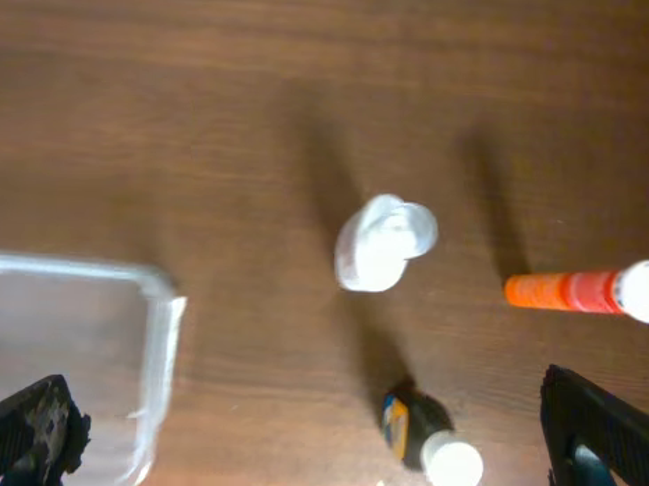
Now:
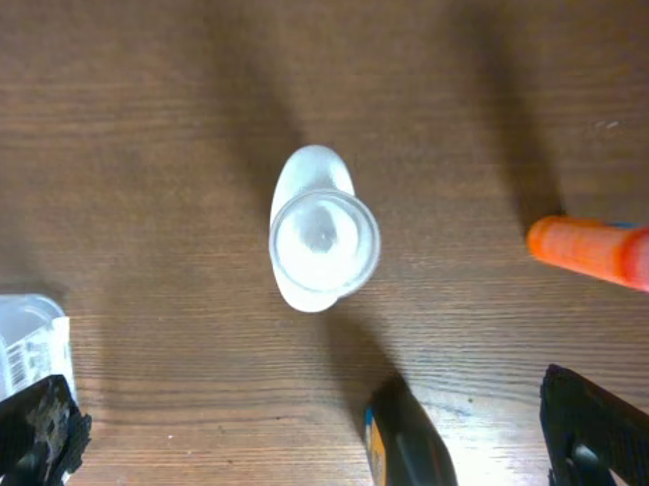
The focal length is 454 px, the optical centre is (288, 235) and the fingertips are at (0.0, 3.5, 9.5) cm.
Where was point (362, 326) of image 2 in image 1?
[388, 337]
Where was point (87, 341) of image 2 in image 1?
[186, 323]
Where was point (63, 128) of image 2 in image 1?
[200, 173]
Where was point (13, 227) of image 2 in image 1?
[153, 233]
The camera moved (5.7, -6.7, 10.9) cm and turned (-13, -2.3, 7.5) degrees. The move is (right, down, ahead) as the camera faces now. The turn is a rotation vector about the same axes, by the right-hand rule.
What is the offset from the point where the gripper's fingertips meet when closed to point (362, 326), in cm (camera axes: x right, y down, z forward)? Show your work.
Match in image 1: (388, 337)
Lens distortion: small
Corrected for the turn = (388, 337) rotated by (13, 2.3, -7.5) degrees = (411, 218)
Parallax in y = 218 − 326 = -108 px
Pixels from centre = 218 − 235 = -17 px
Depth = (focal length × move down − pixels from centre × move ahead) ÷ parallax = (454 × (-6.7) − (-17) × 10.9) ÷ (-108) = (-3041.8 − (-185.3)) ÷ (-108) = -2856.5 ÷ (-108) = 26.4 cm
Right of the camera = (x − centre x) × depth ÷ focal length = (362 − 288) × 26.4 ÷ 454 = 4.3 cm
Down from the camera = (y − centre y) × depth ÷ focal length = (326 − 235) × 26.4 ÷ 454 = 5.3 cm
From the fingertips = (right, down, depth) − fingertips = (4.3, 5.3, 26.4) − (0.0, 3.5, 9.5) = (4.3, 1.8, 16.9) cm
Would the fingertips close on that exact spot? no
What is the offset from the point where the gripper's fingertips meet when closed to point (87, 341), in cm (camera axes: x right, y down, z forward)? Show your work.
Match in image 1: (186, 323)
Lens distortion: small
Corrected for the turn = (186, 323) rotated by (13, 2.3, -7.5) degrees = (212, 230)
Parallax in x = 212 − 87 = 125 px
Pixels from centre = 212 − 288 = -76 px
Depth = (focal length × move right − pixels from centre × move ahead) ÷ parallax = (454 × 5.7 − (-76) × 10.9) ÷ 125 = (2587.8 − (-828.4)) ÷ 125 = 3416.2 ÷ 125 = 27.3 cm
Right of the camera ≈ -12.3 cm
Down from the camera ≈ 6.5 cm
From the fingertips = (right, down, depth) − fingertips = (-12.3, 6.5, 27.3) − (0.0, 3.5, 9.5) = (-12.3, 3.0, 17.8) cm
Would the fingertips close on that exact spot? no
